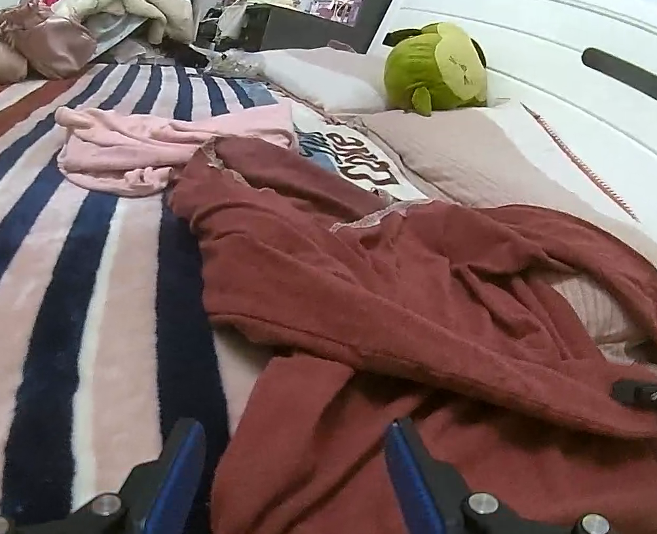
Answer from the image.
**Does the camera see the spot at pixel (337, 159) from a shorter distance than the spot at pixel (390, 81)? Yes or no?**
Yes.

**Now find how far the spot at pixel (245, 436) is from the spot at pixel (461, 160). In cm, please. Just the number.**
51.2

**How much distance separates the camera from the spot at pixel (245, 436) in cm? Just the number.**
14.8

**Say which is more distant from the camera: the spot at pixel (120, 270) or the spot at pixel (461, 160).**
spot at pixel (461, 160)

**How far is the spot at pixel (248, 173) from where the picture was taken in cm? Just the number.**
37.7

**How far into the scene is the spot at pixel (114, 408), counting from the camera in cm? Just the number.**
15.5

